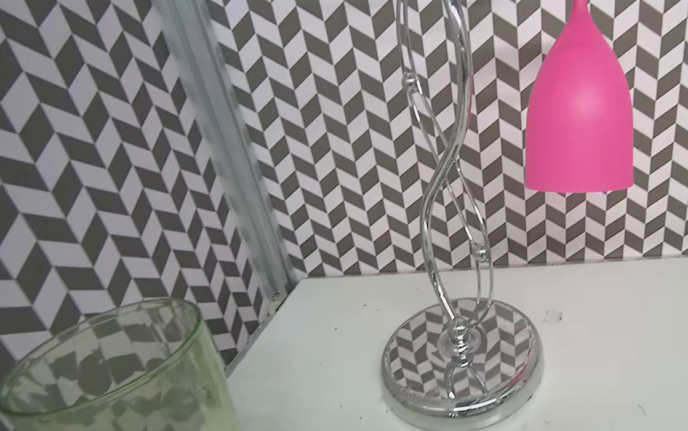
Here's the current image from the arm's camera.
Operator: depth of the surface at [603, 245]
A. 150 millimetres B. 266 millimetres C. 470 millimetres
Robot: C
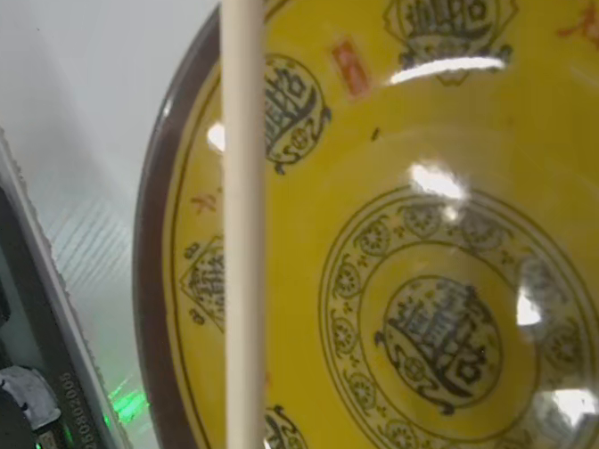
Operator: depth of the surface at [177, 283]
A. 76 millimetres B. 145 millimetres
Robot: B
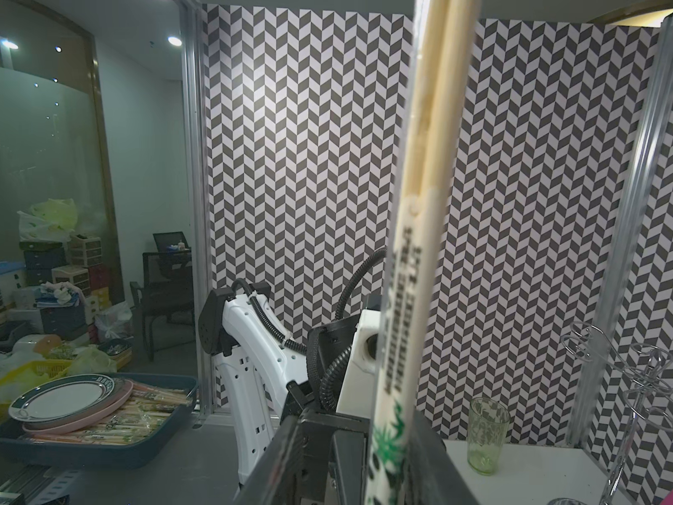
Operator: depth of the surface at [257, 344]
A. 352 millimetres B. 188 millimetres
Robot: A
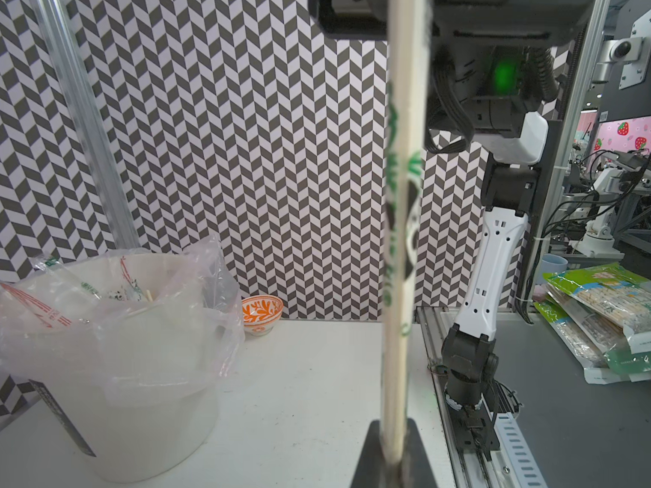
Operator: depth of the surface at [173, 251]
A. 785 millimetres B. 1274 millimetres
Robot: A
